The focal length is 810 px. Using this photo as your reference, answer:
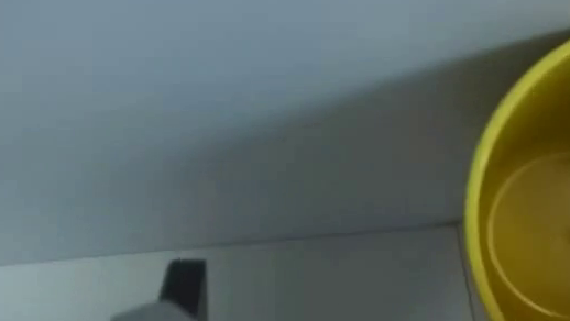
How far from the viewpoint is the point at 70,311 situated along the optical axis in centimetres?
31.7

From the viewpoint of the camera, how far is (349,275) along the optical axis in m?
0.346

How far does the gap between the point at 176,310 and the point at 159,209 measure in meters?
0.130

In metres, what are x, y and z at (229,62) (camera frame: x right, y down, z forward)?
(-0.010, -0.018, 0.145)

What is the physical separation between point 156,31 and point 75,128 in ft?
0.157

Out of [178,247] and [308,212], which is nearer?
[308,212]

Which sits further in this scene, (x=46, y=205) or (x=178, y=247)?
(x=178, y=247)

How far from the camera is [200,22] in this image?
12.9 centimetres

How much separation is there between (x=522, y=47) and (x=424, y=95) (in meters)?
0.026

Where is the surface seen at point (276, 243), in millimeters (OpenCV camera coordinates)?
(-4, 35, 341)

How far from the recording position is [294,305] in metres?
0.337

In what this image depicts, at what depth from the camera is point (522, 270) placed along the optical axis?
0.686 feet

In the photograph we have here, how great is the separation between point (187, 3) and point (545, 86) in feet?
0.253

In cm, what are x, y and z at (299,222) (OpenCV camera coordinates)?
(0.6, 2.4, 30.7)

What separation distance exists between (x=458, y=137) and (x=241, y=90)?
0.077m

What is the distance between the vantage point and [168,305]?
0.130 metres

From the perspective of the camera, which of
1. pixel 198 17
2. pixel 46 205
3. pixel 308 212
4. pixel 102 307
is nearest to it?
pixel 198 17

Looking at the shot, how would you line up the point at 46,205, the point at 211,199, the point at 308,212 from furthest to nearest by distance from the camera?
the point at 308,212
the point at 211,199
the point at 46,205

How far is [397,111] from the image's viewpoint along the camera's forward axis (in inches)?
7.36

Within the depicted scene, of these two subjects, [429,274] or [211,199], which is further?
[429,274]

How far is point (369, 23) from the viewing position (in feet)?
0.452

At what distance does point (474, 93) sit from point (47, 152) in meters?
0.097

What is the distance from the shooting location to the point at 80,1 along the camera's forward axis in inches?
4.58
